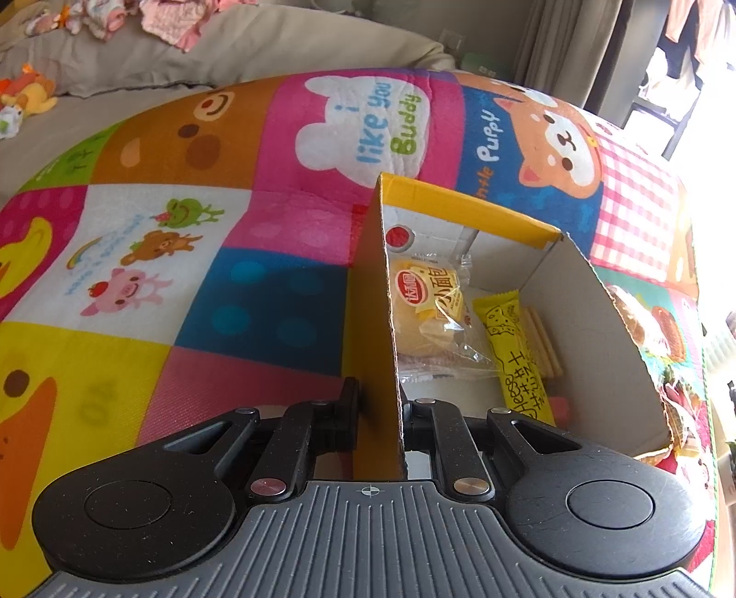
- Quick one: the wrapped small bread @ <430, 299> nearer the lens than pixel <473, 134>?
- Yes.
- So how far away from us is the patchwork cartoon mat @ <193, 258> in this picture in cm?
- ~23.1 centimetres.
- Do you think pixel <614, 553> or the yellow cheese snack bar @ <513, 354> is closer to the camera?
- Pixel <614, 553>.
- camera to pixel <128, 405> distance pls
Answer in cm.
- ~14.0 centimetres.
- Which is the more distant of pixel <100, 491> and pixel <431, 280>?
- Pixel <431, 280>.
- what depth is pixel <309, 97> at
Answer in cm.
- ~30.0 centimetres.
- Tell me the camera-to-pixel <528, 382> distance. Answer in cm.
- ~20.3 centimetres.
